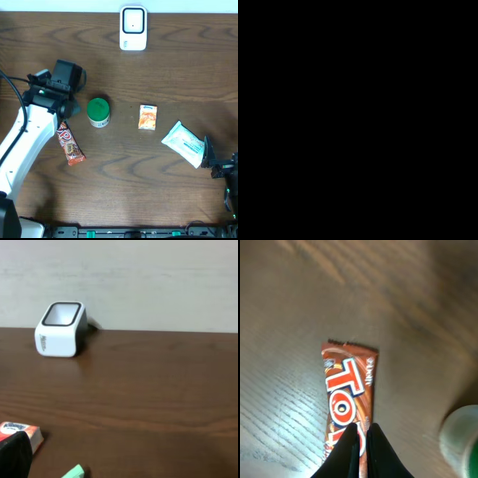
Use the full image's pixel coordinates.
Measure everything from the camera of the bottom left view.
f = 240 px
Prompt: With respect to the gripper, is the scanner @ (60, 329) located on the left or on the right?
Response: left

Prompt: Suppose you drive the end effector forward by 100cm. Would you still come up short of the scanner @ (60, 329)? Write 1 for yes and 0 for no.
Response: 0

